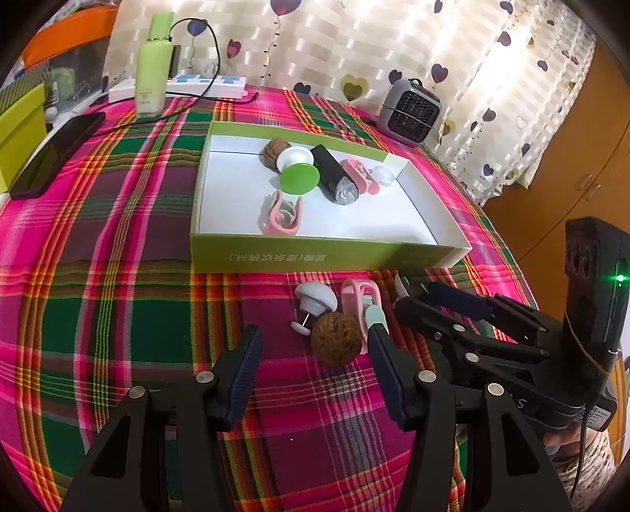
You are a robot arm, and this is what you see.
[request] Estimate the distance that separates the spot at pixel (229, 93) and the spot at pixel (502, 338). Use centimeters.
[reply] Somewhere around 52 cm.
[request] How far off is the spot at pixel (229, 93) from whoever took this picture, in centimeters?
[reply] 31 cm from the camera.
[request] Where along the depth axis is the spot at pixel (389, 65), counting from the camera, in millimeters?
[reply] Somewhere near 424 mm.
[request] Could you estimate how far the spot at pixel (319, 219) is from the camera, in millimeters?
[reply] It's roughly 199 mm from the lens.
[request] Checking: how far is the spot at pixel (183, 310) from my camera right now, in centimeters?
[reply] It's 12 cm away.
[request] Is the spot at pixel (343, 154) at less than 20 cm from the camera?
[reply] no
